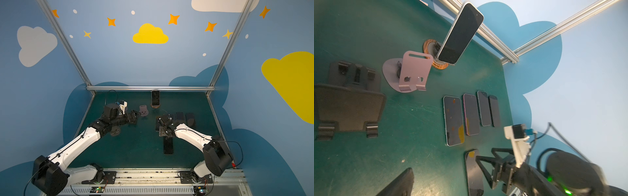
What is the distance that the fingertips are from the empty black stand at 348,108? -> That's about 17.7 centimeters.
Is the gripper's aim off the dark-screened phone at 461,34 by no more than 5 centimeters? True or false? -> false
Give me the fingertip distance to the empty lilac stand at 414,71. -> I'd put it at 20.9 centimeters.
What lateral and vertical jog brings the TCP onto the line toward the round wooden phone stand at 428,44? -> About 11.8 centimeters to the left and 9.9 centimeters up.
